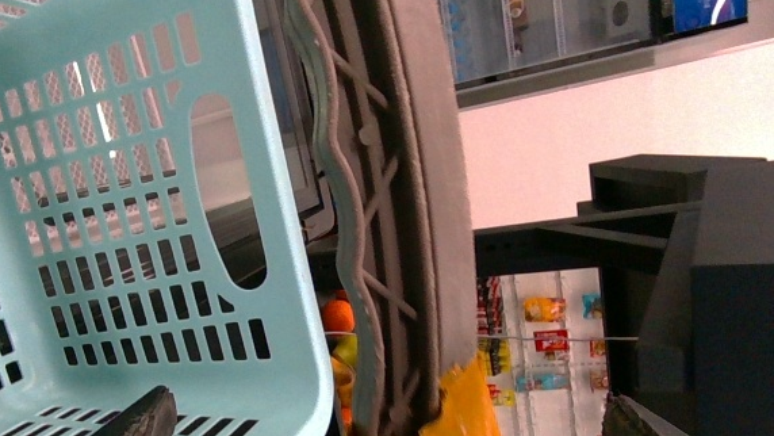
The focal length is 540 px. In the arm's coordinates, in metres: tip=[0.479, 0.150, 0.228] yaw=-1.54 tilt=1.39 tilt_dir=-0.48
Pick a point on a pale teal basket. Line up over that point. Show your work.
Pale teal basket: pixel (69, 210)
Going straight down, the gripper lands at: (387, 408)
Gap right in the image ≈ 0.091 m (measured parallel to the ground, though from here the point appears left of the landing spot)
Gap up in the image ≈ 0.169 m
Image right, in the arm's axes = (cos(yaw), sin(yaw)) = (cos(-1.54), sin(-1.54)) = (0.031, -1.000)
Image up, in the arm's axes = (-sin(yaw), cos(yaw)) = (1.000, 0.031)
Move = gap right × image right + gap up × image up = 0.091 × (0.031, -1.000) + 0.169 × (1.000, 0.031) = (0.172, -0.086) m
Goal = tip + move = (0.479, 0.150) + (0.172, -0.086) = (0.651, 0.064) m
Length of the move = √(0.172² + (-0.086)²) = 0.192 m
Lined up already (within 0.02 m)? 0.192 ≥ 0.02, so no
